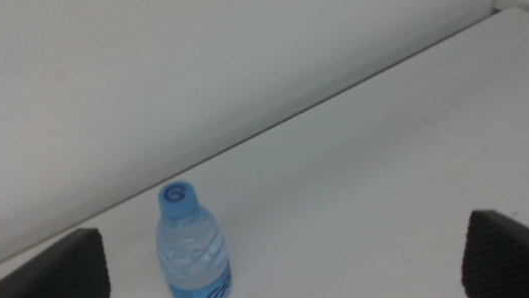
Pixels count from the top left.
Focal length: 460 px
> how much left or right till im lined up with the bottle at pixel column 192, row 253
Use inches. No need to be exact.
My estimate is 3 inches left.
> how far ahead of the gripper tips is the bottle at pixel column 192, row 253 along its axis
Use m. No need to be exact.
0.26 meters forward.
